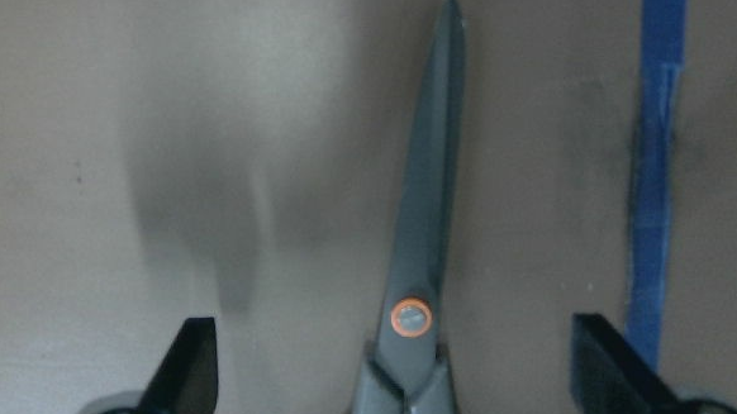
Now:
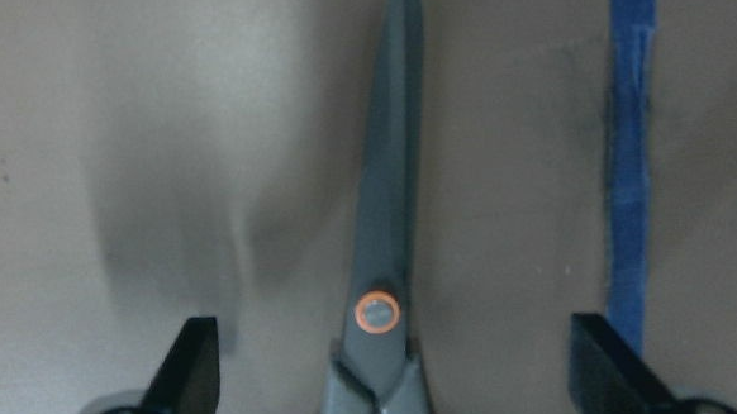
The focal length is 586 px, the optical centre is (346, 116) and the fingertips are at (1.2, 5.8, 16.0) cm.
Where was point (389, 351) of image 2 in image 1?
[420, 353]
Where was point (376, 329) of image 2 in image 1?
[409, 333]
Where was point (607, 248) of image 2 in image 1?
[628, 268]
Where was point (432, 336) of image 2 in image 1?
[460, 341]
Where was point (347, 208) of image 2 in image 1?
[387, 220]
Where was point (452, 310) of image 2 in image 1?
[480, 318]
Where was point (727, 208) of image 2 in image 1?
out of view
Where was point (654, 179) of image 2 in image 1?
[675, 206]
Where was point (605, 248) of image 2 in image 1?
[627, 268]
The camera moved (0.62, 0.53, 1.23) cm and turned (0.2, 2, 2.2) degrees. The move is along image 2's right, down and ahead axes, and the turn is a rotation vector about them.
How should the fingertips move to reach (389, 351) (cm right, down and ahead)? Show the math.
In image 1: (420, 353)
Lens distortion: small
With the camera's turn undone = (420, 353) rotated by (-0.2, -2, -2.2) degrees = (408, 352)
Shift in x = 408 - 389 = 19 px
Pixels from centre = 408 - 346 = 62 px
Depth = (focal length * move right - pixels from centre * move ahead) / shift = (586 * 0.62 - 62 * 1.23) / 19 = (363.32 - 76.26) / 19 = 287.06 / 19 = 15.1 cm
Right of the camera = (x - centre x) * depth / focal length = (389 - 346) * 15.1 / 586 = 1.1 cm
Down from the camera = (y - centre y) * depth / focal length = (351 - 116) * 15.1 / 586 = 6.1 cm
From the fingertips = (right, down, depth) - fingertips = (1.1, 6.1, 15.1) - (1.2, 5.8, 16.0) = (-0.1, 0.3, -0.9) cm
Would closing now pinch that exact spot? yes
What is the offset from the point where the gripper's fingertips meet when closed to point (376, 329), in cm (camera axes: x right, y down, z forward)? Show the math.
In image 1: (409, 333)
Lens distortion: small
With the camera's turn undone = (409, 333) rotated by (-0.2, -2, -2.2) degrees = (397, 332)
Shift in x = 397 - 376 = 21 px
Pixels from centre = 397 - 346 = 51 px
Depth = (focal length * move right - pixels from centre * move ahead) / shift = (586 * 0.62 - 51 * 1.23) / 21 = (363.32 - 62.73) / 21 = 300.59 / 21 = 14.3 cm
Right of the camera = (x - centre x) * depth / focal length = (376 - 346) * 14.3 / 586 = 0.7 cm
Down from the camera = (y - centre y) * depth / focal length = (329 - 116) * 14.3 / 586 = 5.2 cm
From the fingertips = (right, down, depth) - fingertips = (0.7, 5.2, 14.3) - (1.2, 5.8, 16.0) = (-0.5, -0.6, -1.7) cm
Would closing now pinch that exact spot? yes
